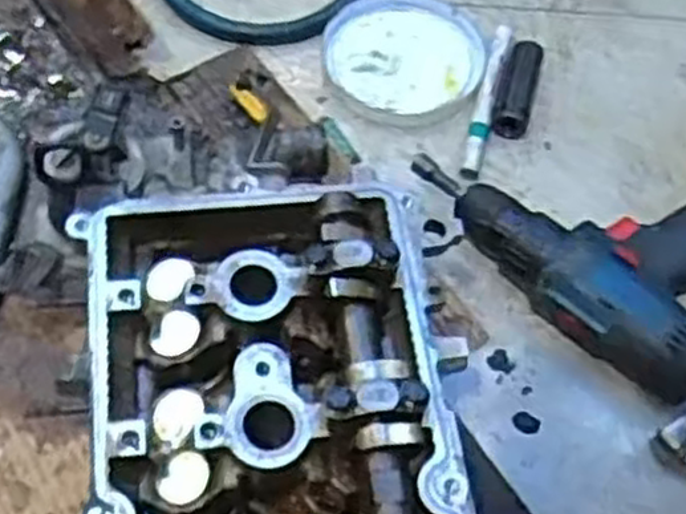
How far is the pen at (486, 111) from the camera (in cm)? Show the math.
Opposite edges: (505, 25), (467, 178)
True size parallel to the image plane: about 11.6 cm
Apparent size = sqrt((505 - 467)^2 + (178 - 25)^2) = 158 px
Focal length: about 970 px
Distance = focal length * true size / apparent size = 970 * 11.6 / 158 = 71.2 cm
